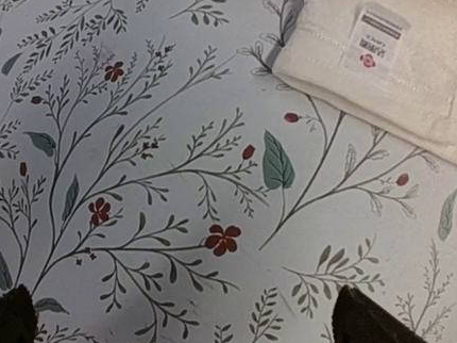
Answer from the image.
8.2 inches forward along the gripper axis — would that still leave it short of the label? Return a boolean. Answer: False
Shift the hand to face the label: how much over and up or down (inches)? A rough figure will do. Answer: 4 inches to the right, 2 inches up
